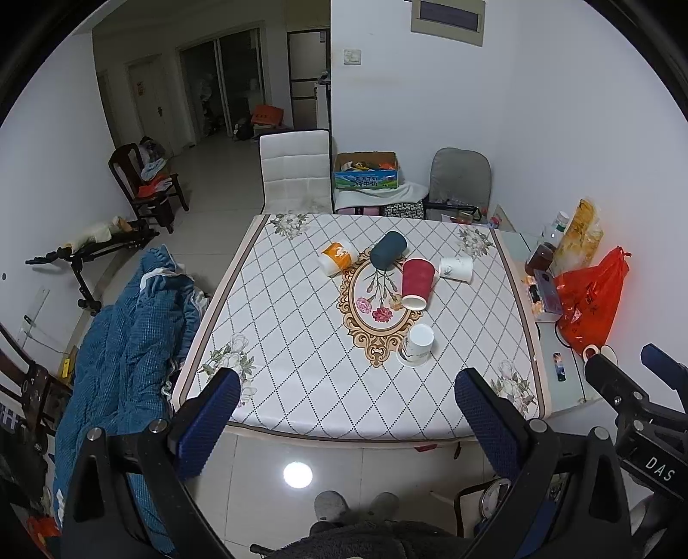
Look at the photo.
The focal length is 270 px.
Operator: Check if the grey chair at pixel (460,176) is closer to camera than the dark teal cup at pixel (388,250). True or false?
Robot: False
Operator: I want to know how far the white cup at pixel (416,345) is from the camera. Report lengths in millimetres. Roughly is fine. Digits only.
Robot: 510
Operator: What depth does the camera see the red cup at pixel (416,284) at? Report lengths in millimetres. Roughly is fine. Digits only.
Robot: 633
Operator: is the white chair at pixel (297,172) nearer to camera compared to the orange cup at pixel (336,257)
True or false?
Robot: False
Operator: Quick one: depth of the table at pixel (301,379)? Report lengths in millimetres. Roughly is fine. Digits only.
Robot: 546
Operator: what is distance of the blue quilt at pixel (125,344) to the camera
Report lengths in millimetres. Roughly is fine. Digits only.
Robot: 886
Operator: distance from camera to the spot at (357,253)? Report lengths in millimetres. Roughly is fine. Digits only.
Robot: 730
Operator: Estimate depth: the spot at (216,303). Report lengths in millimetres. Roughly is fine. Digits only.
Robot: 667
